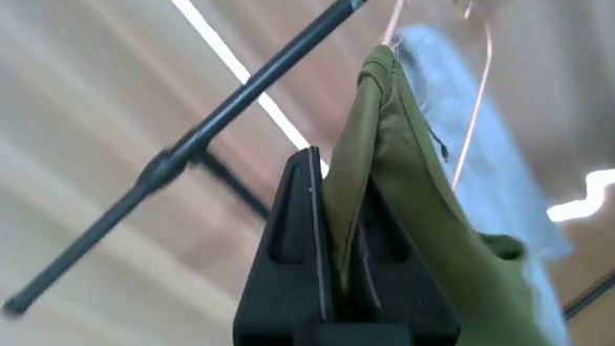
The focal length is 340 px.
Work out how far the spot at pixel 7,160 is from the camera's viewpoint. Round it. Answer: I'd estimate 51 centimetres.
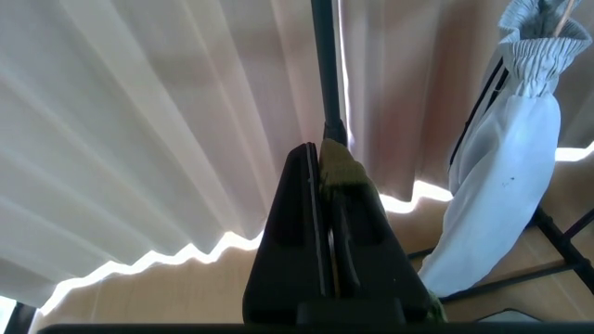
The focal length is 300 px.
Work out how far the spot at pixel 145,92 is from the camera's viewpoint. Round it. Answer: I'd estimate 56 centimetres.
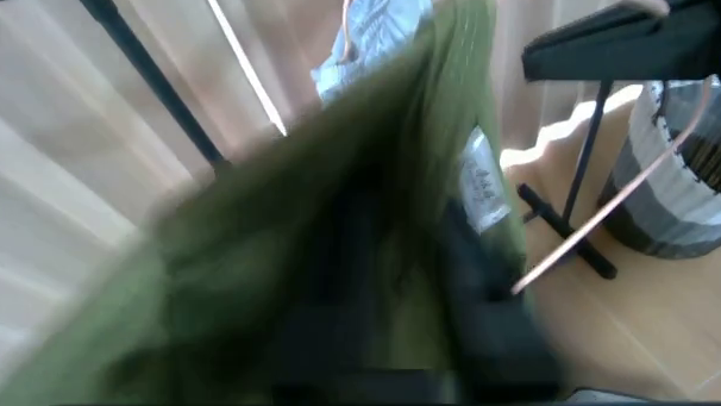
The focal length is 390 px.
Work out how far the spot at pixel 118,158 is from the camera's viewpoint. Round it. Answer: I'd estimate 67 centimetres.
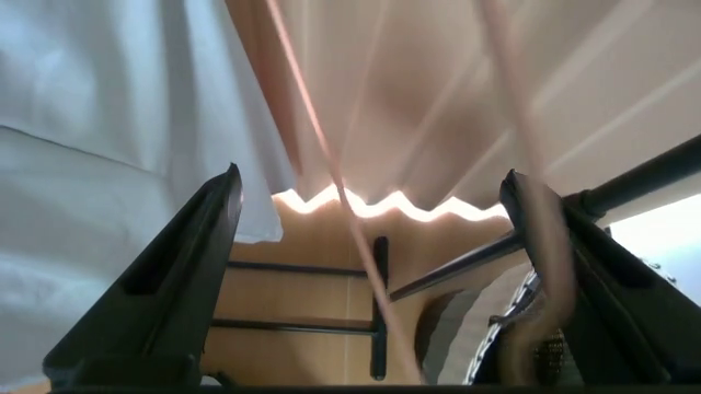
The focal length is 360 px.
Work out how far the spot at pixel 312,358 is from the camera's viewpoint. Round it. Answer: I'd estimate 91 centimetres.
